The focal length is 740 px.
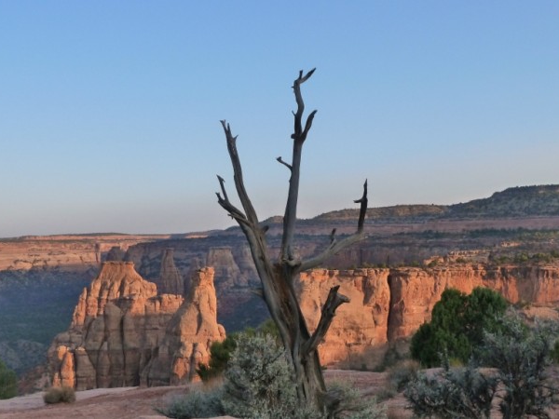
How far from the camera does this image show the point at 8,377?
38.6 metres

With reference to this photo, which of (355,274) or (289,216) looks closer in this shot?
(289,216)

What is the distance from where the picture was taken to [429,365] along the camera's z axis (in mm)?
24057

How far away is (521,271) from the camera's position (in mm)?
55395

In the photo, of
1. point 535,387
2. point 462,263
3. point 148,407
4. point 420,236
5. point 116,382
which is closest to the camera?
point 535,387

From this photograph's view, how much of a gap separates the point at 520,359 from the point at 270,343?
10.4 ft

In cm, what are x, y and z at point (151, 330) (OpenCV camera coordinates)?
(-902, 850, 5213)

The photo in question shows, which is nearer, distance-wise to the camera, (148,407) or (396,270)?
(148,407)

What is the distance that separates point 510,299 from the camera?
55027mm

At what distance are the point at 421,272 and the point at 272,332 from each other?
24.6 meters

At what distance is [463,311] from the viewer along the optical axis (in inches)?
1092

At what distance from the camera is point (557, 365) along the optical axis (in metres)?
15.3

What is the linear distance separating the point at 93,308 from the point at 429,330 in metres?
39.6

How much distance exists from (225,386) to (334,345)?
1647 inches

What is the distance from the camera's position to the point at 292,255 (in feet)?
31.7

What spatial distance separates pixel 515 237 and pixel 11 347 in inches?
2064

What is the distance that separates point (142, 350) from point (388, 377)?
37.6 meters

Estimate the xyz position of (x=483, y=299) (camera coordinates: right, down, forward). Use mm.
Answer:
(7598, 3357, 27521)

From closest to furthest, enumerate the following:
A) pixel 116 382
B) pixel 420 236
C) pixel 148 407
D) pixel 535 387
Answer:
pixel 535 387
pixel 148 407
pixel 116 382
pixel 420 236

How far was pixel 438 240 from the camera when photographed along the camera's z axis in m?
75.3

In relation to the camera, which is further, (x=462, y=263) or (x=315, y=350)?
(x=462, y=263)

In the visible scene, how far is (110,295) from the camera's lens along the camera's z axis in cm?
6145

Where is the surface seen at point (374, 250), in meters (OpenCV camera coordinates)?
(10.14, 4.30, 78.36)
